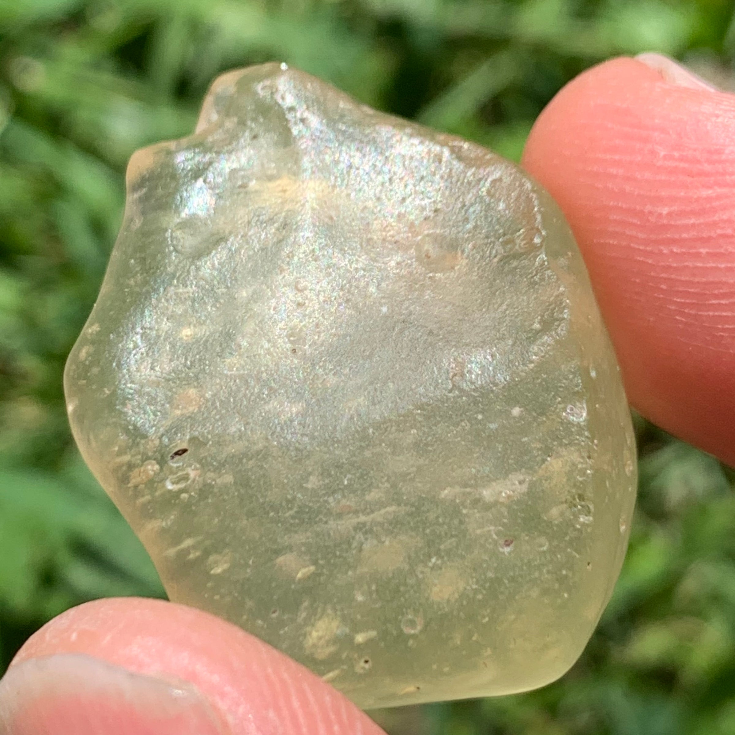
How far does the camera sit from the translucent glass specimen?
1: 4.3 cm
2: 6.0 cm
2
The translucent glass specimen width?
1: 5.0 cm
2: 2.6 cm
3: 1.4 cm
2
